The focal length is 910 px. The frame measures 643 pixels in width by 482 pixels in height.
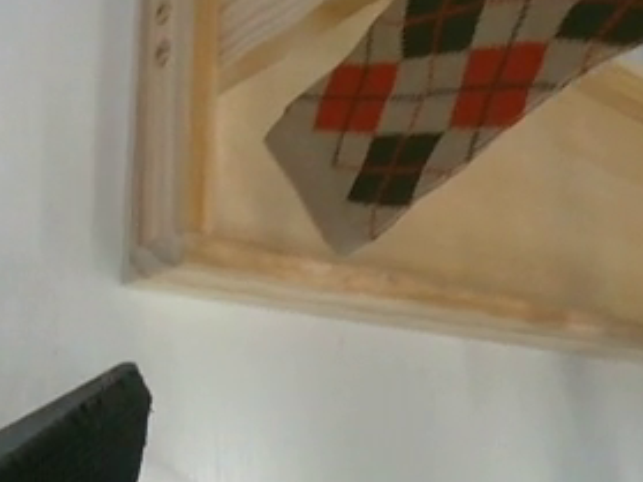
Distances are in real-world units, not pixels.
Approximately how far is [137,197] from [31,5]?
101 mm

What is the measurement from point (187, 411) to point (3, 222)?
0.121 m

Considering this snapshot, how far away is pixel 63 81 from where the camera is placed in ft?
1.435

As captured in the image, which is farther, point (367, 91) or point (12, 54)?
point (12, 54)

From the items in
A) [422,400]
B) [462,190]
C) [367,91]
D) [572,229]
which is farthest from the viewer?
[572,229]

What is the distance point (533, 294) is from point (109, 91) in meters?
0.329

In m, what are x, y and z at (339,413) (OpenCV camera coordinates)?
(0.011, 0.095, 0.498)

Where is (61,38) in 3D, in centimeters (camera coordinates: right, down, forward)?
(-12.2, -9.6, 44.2)

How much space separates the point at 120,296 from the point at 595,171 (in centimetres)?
44.0

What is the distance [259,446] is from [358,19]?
0.892 feet

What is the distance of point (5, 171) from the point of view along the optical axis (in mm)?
410

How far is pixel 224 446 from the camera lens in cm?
44.6

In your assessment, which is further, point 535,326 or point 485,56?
point 535,326

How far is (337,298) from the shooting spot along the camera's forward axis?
46.0 cm

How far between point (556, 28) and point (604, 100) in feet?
1.514

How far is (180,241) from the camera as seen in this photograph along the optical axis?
40.0cm

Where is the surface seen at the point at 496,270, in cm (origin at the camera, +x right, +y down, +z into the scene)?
(12.0, 2.1, 61.1)

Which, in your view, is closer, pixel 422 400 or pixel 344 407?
pixel 344 407

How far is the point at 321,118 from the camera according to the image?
0.409 metres

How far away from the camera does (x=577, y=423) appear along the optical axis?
63.7 cm

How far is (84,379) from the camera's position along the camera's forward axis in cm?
40.9

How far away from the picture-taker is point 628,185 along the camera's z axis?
75.4cm

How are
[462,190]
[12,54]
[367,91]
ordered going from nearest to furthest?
[367,91]
[12,54]
[462,190]
